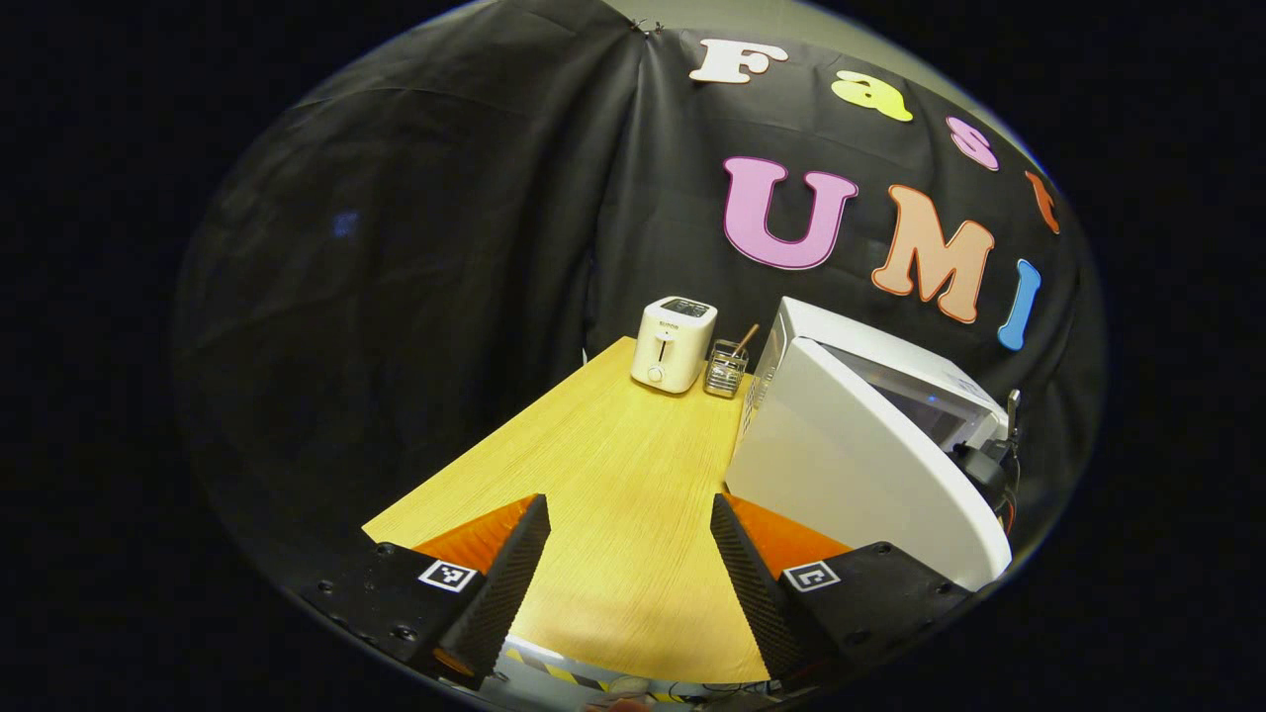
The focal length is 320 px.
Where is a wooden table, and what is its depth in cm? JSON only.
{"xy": [613, 454], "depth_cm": 42.7}
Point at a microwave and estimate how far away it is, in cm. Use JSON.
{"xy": [890, 357], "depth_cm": 28.8}
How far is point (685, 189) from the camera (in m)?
0.683
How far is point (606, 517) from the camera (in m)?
0.320
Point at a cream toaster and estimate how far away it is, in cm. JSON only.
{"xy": [674, 343], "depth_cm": 56.5}
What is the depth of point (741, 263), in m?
0.708
